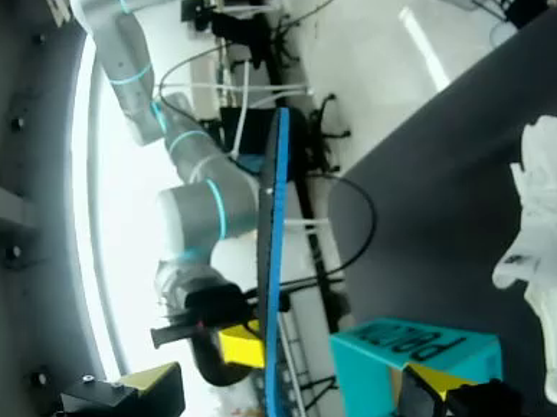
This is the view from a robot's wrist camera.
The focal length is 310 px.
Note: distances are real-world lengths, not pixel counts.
straight-line distance point (144, 282) to point (246, 53):
2.8 m.
range to point (353, 115):
2.2 m.
point (341, 33) → point (292, 348) length:
3.1 m.
point (405, 332) z distance from camera:
0.5 m.
distance camera to point (144, 282):
2.9 m.
point (482, 350) depth (from camera):
0.3 m.
